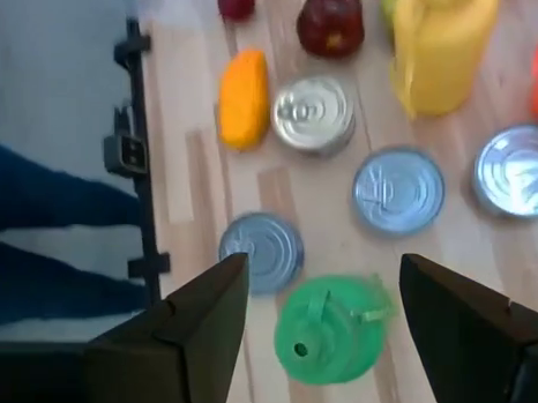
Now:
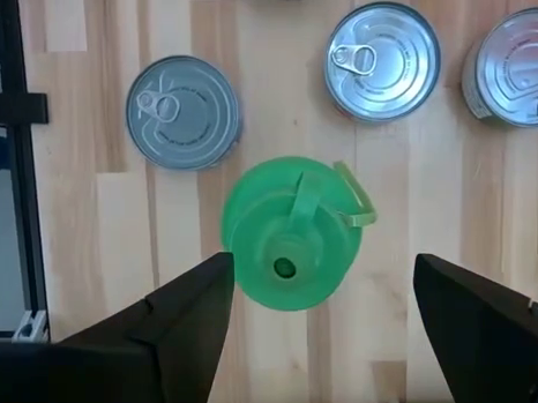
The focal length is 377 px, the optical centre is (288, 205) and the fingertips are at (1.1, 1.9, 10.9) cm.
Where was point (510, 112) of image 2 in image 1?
[518, 208]
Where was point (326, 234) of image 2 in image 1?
[335, 328]
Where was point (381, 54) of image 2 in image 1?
[396, 185]
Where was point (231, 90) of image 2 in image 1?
[288, 230]
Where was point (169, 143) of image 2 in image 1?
[250, 275]
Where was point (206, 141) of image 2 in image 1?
[276, 270]
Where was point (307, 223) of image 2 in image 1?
[318, 320]
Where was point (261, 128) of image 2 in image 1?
[317, 254]
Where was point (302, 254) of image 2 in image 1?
[311, 339]
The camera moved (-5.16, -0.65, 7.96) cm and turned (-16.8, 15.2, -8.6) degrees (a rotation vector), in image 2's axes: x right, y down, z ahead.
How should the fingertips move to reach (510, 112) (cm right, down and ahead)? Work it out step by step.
In image 1: (518, 208)
Lens distortion: small
Corrected for the turn = (518, 208) rotated by (16.8, -15.2, 8.6) degrees = (407, 125)
Shift in x = 407 - 510 = -103 px
Pixels from centre = 407 - 288 = 119 px
Depth = (focal length * move right - pixels from centre * move ahead) / shift = (377 * (-5.16) - 119 * 7.96) / (-103) = (-1945.32 - 947.24) / (-103) = -2892.56 / (-103) = 28.1 cm
Right of the camera: about 16.7 cm
Down from the camera: about -7.0 cm
From the fingertips = (right, down, depth) - fingertips = (16.7, -7.0, 28.1) - (1.1, 1.9, 10.9) = (15.6, -8.9, 17.2) cm
Between the fingers? no
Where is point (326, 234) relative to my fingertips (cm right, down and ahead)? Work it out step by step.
In image 1: (335, 328)
Lens distortion: small
Corrected for the turn = (335, 328) rotated by (16.8, -15.2, 8.6) degrees = (224, 212)
Shift in x = 224 - 326 = -102 px
Pixels from centre = 224 - 288 = -64 px
Depth = (focal length * move right - pixels from centre * move ahead) / shift = (377 * (-5.16) - (-64) * 7.96) / (-102) = (-1945.32 - (-509.44)) / (-102) = -1435.88 / (-102) = 14.1 cm
Right of the camera = (x - centre x) * depth / focal length = (326 - 288) * 14.1 / 377 = 1.4 cm
Down from the camera = (y - centre y) * depth / focal length = (234 - 205) * 14.1 / 377 = 1.1 cm
From the fingertips = (right, down, depth) - fingertips = (1.4, 1.1, 14.1) - (1.1, 1.9, 10.9) = (0.3, -0.8, 3.2) cm
Between the fingers? no
